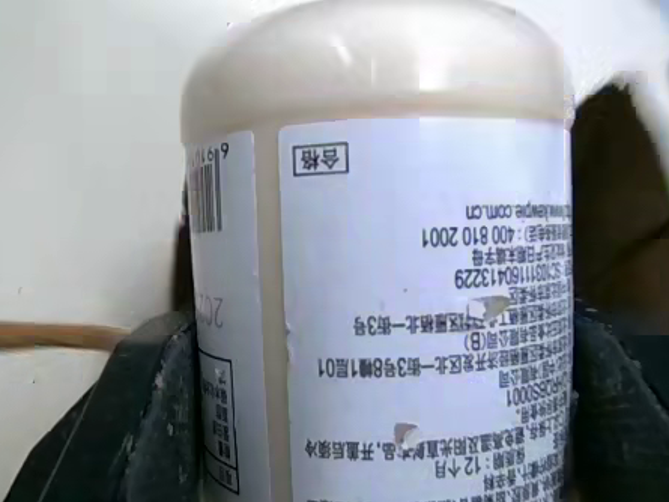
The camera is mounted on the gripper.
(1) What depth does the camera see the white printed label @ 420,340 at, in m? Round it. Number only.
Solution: 0.07
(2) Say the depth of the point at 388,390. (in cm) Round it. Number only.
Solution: 7
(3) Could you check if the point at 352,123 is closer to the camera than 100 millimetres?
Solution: Yes
